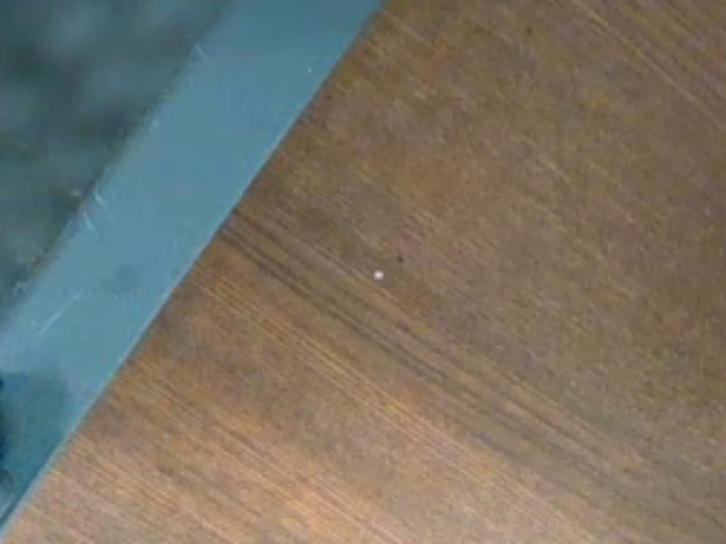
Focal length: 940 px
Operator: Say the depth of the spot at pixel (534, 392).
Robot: The depth is 41.4 centimetres.
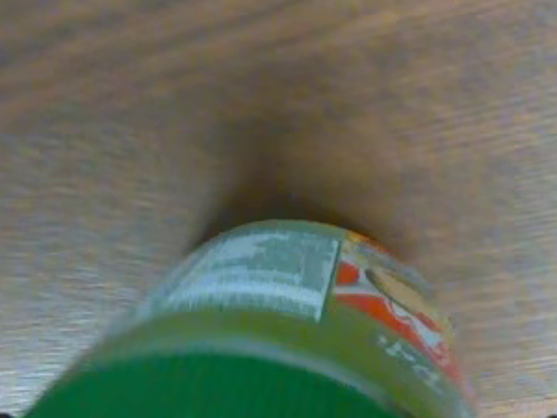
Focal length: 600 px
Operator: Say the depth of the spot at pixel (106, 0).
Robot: The depth is 12.2 centimetres.
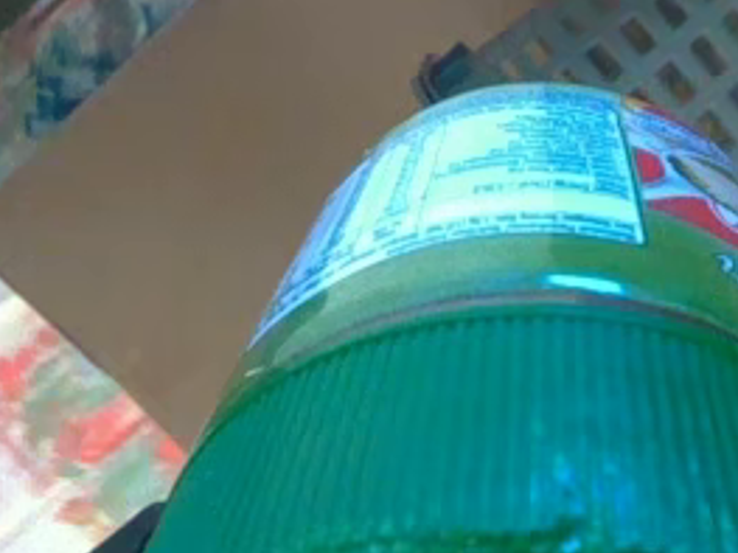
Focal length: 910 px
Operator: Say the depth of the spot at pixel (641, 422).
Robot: The depth is 6.7 centimetres.
